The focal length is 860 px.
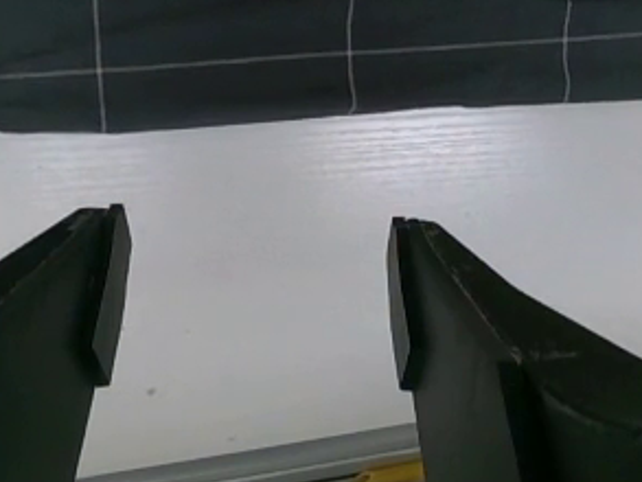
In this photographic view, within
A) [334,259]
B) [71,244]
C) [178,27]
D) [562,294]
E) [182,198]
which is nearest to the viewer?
[71,244]

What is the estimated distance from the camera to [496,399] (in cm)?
8.4

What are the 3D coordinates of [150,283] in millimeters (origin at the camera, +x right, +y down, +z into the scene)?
(-74, 18, 376)

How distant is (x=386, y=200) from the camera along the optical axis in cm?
38.7

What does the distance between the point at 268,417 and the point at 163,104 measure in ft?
0.581

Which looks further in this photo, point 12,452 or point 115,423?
point 115,423

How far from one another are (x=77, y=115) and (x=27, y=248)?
204 millimetres

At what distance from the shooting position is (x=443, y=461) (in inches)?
4.46

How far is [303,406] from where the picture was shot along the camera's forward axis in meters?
0.435

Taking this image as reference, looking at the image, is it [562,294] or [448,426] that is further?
[562,294]

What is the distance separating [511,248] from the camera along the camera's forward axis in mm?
421

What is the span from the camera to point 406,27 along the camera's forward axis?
343 millimetres

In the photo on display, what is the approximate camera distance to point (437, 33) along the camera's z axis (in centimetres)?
34.8

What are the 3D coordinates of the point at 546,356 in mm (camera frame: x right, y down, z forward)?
(22, 11, 89)

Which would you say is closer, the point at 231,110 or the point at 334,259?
the point at 231,110

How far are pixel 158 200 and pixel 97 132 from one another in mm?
45

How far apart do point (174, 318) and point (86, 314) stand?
0.838 ft

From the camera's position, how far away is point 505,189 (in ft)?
1.321

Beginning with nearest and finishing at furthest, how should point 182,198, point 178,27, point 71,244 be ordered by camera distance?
1. point 71,244
2. point 178,27
3. point 182,198

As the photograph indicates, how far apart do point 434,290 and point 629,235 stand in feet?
1.143

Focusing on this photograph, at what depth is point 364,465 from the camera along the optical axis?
46.4 centimetres

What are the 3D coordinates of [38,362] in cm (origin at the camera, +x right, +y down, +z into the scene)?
(-3.6, 1.5, 11.2)

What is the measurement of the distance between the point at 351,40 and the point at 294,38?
0.93 inches
